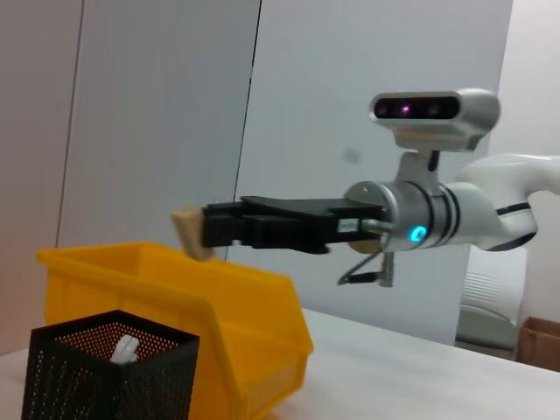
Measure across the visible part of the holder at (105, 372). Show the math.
Actual size ≈ 9.7 cm
Opposite edges: (27, 365), (195, 365)
Size in the image = 195 − 27 = 168 px
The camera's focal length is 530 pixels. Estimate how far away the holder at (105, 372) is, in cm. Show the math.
Depth = focal length × actual size ÷ size in the image = 530 × 9.7 ÷ 168 = 30.6 cm
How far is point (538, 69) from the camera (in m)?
2.61
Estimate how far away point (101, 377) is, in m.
0.29
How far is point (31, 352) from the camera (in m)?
0.31
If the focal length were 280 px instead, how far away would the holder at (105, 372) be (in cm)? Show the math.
Depth = focal length × actual size ÷ size in the image = 280 × 9.7 ÷ 168 = 16.2 cm
